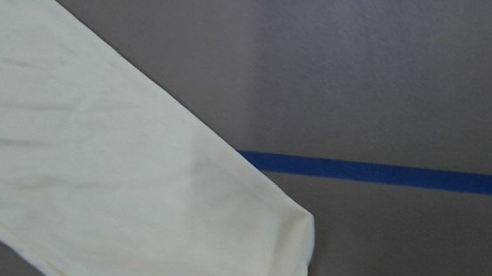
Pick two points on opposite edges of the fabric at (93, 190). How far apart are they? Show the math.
True size ≈ 12.2 cm
Endpoints: (32, 263), (172, 98)
Size in pixels = √((172 − 32)² + (263 − 98)²) = 216 px
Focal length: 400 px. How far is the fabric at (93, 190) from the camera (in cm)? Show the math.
Distance = focal length × true size / size in pixels = 400 × 12.2 / 216 = 22.6 cm
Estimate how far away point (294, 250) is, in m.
0.207
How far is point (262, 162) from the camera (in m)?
0.221
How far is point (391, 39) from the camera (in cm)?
22.6
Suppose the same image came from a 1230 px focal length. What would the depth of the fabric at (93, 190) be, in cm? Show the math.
Distance = focal length × true size / size in pixels = 1230 × 12.2 / 216 = 69.5 cm
